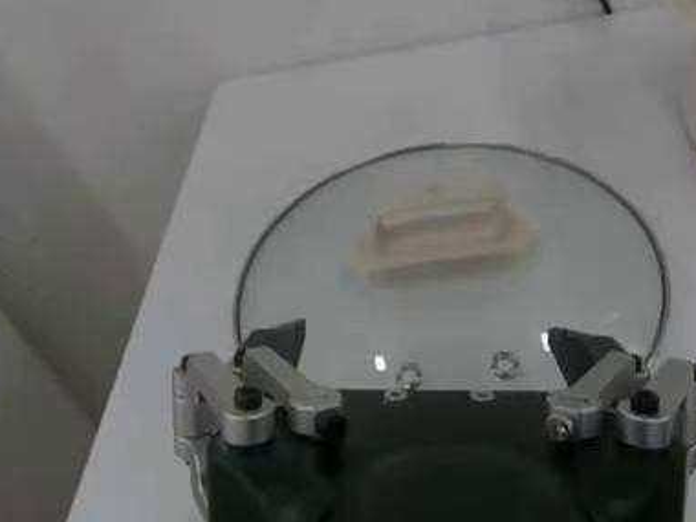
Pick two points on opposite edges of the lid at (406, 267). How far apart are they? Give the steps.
Physical span ≈ 28.5 cm
Edges: (246, 267), (663, 267)
Apparent span = 663 - 246 = 417 px
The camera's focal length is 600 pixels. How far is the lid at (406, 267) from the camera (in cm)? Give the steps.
Depth = focal length × physical span / apparent span = 600 × 28.5 / 417 = 41.0 cm
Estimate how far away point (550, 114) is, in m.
0.54
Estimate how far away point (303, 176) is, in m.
0.52
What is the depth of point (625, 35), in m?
0.64
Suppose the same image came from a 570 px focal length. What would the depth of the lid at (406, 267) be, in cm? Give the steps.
Depth = focal length × physical span / apparent span = 570 × 28.5 / 417 = 39.0 cm
